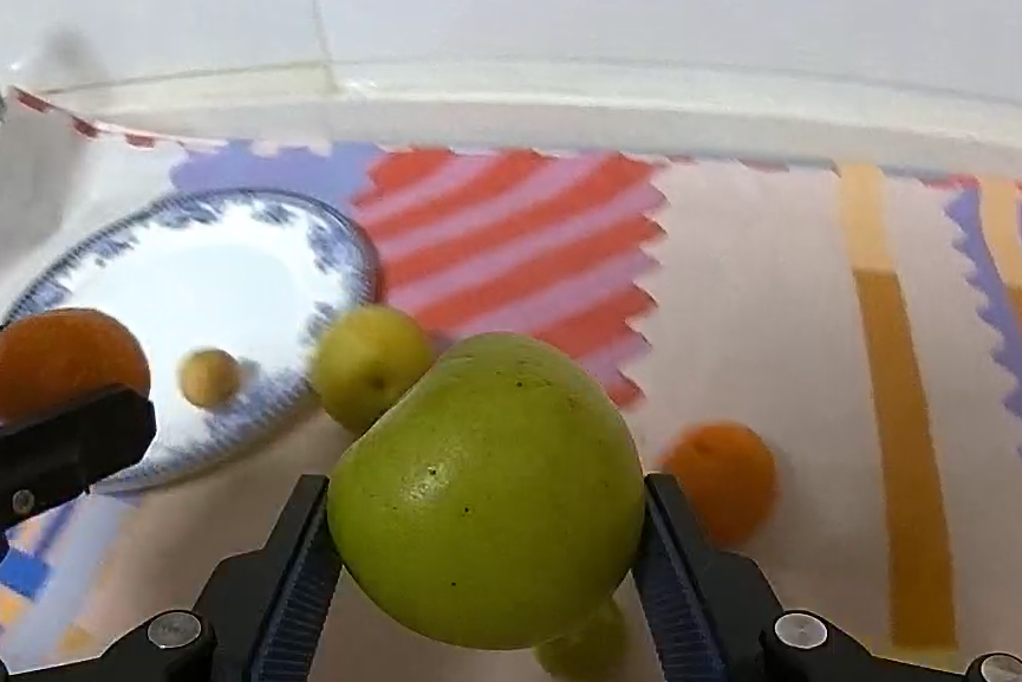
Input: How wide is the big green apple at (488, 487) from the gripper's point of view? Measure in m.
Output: Around 0.048 m, I'd say.
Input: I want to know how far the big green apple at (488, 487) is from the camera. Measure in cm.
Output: The depth is 9.8 cm.
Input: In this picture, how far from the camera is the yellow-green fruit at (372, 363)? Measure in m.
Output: Roughly 0.259 m.
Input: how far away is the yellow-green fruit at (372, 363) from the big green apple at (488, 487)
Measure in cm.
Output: Estimated: 16.6 cm.
